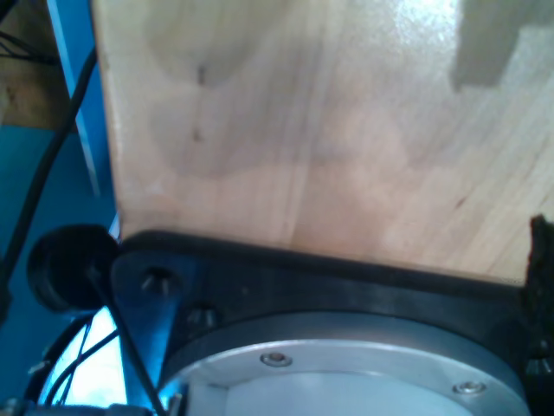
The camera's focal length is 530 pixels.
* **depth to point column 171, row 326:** 147 millimeters
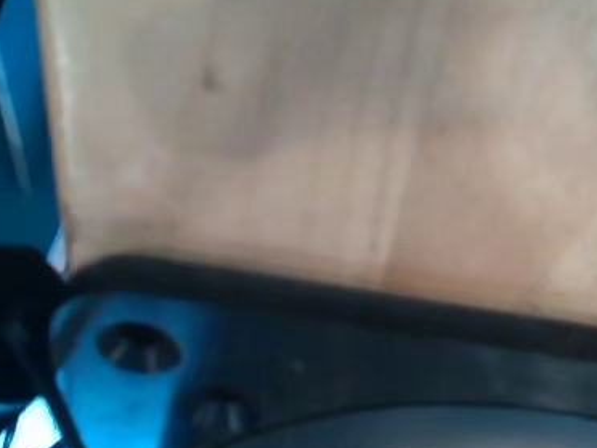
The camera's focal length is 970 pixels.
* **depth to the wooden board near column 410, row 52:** 102 millimeters
